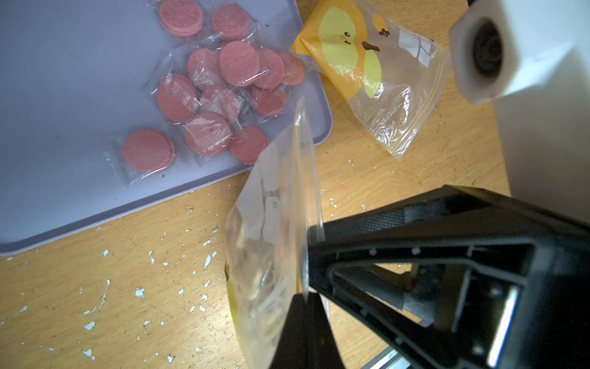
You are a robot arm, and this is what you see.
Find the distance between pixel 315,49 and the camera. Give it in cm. 22.2
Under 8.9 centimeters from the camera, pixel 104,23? no
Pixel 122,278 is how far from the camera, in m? 0.223
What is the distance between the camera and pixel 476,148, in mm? 386
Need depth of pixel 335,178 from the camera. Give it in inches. 11.8
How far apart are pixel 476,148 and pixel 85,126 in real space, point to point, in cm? 57.2
